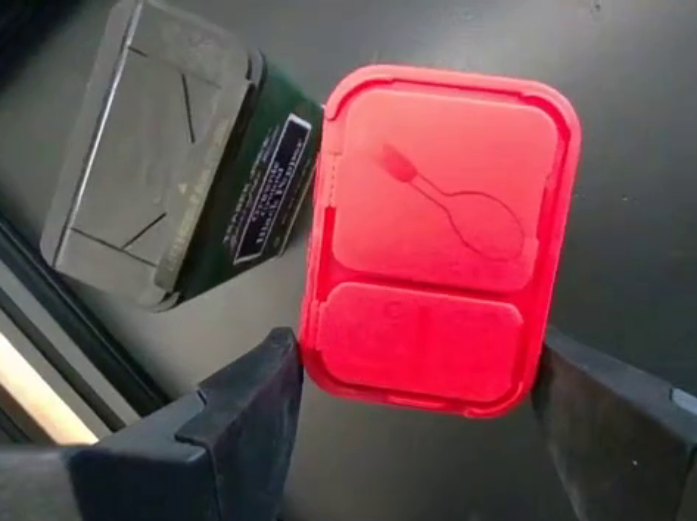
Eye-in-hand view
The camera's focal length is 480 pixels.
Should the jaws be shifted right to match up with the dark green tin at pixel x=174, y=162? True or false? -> false
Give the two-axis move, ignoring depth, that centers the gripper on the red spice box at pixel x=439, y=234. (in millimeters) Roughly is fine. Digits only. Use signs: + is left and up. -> -2, 32
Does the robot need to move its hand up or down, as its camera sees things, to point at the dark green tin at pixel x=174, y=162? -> up
